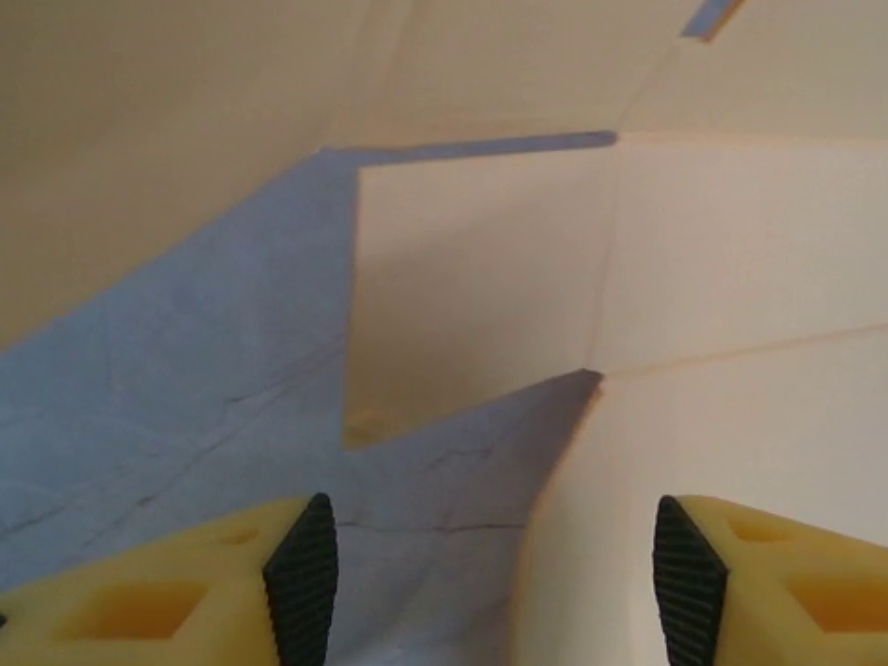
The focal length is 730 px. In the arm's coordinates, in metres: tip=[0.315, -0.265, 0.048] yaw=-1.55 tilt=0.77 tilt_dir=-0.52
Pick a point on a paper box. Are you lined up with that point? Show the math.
Paper box: pixel (769, 218)
Where the gripper would land if lowered vertically: (417, 507)
Offset right in the picture ≈ 0.067 m
Offset up in the picture ≈ 0.051 m
Picture right, in the arm's axes = (cos(yaw), sin(yaw)) = (cos(-1.55), sin(-1.55)) = (0.021, -1.000)
Picture up, in the arm's axes = (-sin(yaw), cos(yaw)) = (1.000, 0.021)
Move = offset right × picture right + offset up × picture up = 0.067 × (0.021, -1.000) + 0.051 × (1.000, 0.021) = (0.052, -0.066) m
Target = tip + move = (0.315, -0.265) + (0.052, -0.066) = (0.367, -0.331) m
Length of the move = √(0.052² + (-0.066)²) = 0.084 m
Lined up (within 0.02 m)? 0.084 ≥ 0.02, so no
